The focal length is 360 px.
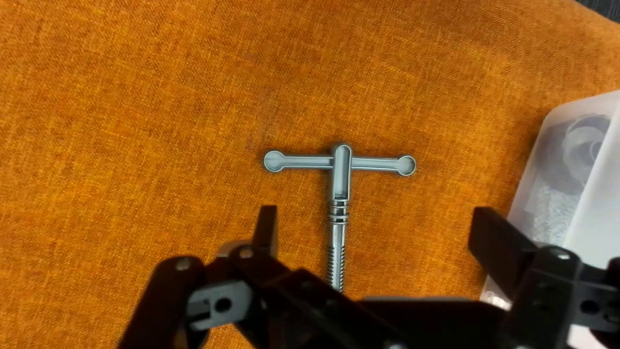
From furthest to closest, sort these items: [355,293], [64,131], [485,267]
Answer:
[355,293]
[64,131]
[485,267]

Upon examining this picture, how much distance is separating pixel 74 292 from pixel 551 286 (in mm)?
272

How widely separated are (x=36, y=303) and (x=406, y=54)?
0.311m

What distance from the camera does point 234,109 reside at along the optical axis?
24.7 cm

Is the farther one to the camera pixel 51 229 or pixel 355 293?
pixel 355 293

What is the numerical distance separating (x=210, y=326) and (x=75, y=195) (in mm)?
176

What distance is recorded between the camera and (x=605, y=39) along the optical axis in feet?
1.021

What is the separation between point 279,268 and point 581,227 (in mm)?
198

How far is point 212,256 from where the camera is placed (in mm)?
255

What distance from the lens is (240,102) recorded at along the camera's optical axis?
0.812 feet

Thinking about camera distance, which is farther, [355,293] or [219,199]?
[355,293]

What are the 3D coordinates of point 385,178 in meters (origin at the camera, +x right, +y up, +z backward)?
(0.057, -0.001, -0.270)

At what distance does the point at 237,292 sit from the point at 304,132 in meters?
0.159

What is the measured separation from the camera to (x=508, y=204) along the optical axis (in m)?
0.292

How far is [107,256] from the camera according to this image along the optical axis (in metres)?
0.242

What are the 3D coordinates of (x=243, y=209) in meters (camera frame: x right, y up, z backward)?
(-0.048, -0.024, -0.255)

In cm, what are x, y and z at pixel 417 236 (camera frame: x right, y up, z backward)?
(8.4, -4.8, -28.0)

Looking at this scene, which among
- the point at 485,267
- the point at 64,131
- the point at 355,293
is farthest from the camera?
the point at 355,293

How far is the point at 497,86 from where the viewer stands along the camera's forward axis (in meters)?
0.284

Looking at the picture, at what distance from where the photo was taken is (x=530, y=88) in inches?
11.48

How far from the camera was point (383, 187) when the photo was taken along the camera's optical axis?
0.271 m

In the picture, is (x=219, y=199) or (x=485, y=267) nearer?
(x=485, y=267)

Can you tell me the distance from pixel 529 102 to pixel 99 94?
0.323 meters
